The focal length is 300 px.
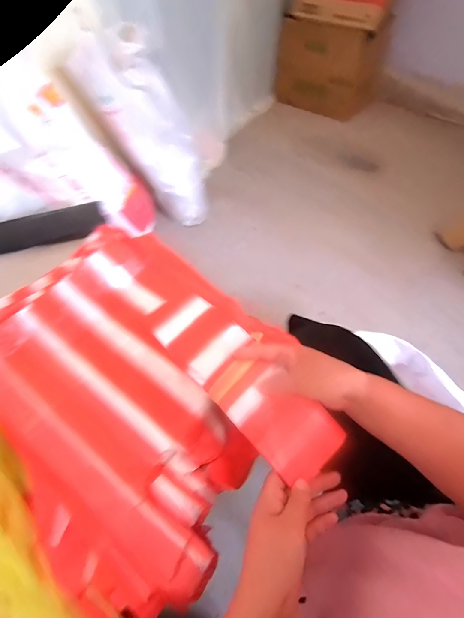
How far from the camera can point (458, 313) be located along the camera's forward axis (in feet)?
3.609

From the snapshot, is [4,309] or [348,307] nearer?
[4,309]

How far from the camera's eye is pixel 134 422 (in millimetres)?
436

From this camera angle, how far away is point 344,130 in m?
1.745

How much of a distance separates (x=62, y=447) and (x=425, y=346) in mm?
1174

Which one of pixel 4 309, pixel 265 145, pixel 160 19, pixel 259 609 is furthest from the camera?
pixel 265 145

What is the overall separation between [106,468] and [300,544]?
0.257 metres

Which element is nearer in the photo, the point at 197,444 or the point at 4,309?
the point at 197,444

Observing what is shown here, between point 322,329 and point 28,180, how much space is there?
0.947m

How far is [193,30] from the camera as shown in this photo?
1258 mm

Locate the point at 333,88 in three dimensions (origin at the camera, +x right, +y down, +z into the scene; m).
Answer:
(0.641, -1.394, 1.877)

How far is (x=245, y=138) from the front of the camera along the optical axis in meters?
1.508

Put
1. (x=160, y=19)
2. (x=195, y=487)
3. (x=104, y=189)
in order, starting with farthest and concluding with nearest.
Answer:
(x=160, y=19) > (x=104, y=189) > (x=195, y=487)

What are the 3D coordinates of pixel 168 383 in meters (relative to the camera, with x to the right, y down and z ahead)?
(-0.098, 0.116, 0.462)

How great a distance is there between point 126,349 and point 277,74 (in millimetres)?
2237

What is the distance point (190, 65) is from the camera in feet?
4.472

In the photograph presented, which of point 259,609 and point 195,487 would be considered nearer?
point 259,609

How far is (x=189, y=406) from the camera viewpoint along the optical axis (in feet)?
1.454

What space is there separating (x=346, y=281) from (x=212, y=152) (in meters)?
0.915

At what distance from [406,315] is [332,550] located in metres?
0.982

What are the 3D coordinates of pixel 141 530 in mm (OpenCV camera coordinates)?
(-113, 276, 371)

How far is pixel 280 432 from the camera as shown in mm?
374

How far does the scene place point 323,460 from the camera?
360 mm
